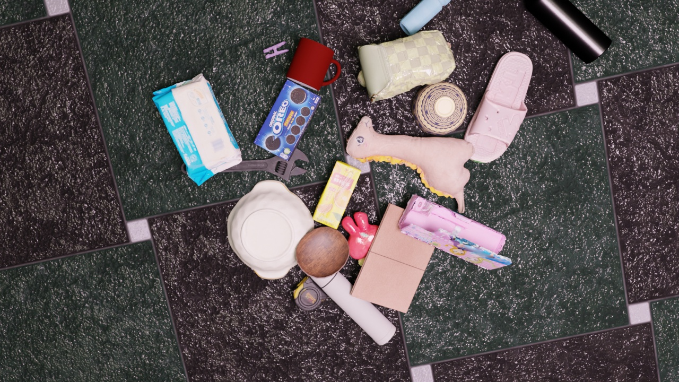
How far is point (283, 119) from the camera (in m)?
0.995
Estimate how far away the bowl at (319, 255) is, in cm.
101.8
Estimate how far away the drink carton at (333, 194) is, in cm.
102.8
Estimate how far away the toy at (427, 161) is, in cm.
101.2
